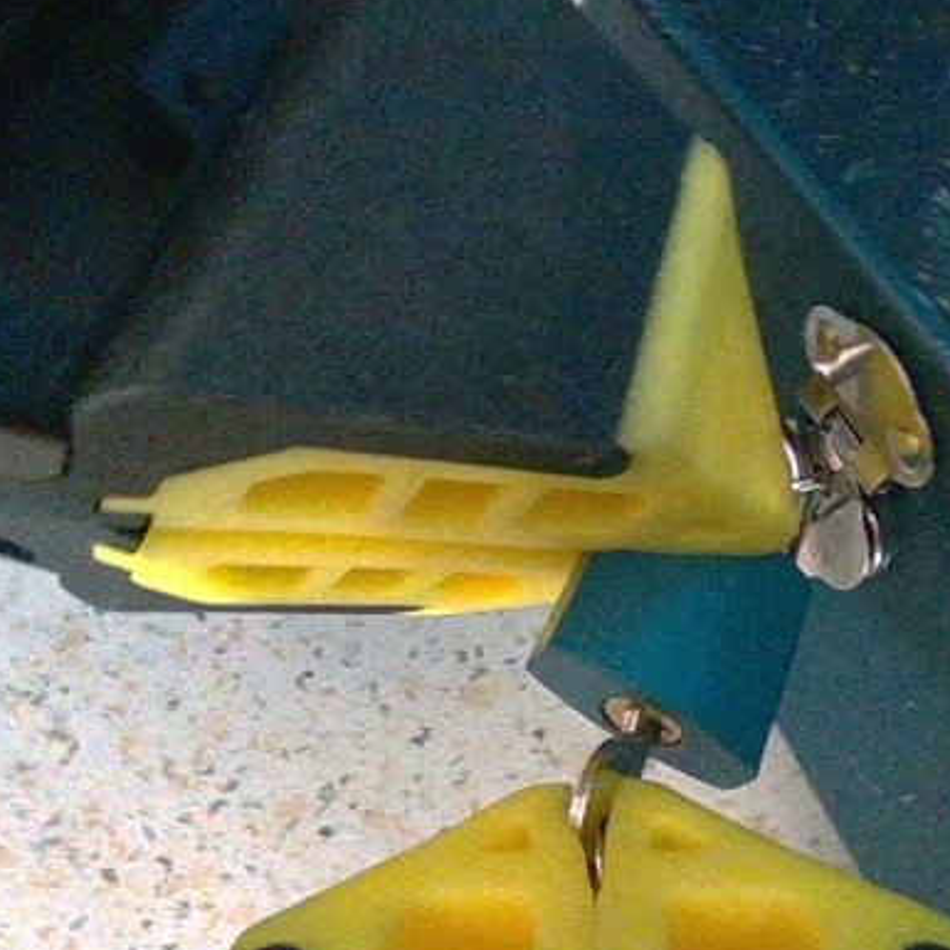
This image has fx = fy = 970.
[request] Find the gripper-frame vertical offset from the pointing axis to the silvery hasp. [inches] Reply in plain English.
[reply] It's 1.1in up.
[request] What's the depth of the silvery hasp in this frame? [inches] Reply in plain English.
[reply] Depth: 4.2in.
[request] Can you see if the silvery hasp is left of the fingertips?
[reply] No
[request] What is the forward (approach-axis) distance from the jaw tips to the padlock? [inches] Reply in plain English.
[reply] Looks like 0.3in.
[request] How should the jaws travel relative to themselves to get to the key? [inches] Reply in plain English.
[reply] To get to the key: 0.0in to the left, 0.3in up and 0.1in back.
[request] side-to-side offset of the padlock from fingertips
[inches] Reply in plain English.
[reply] Looks like 0.3in to the right.
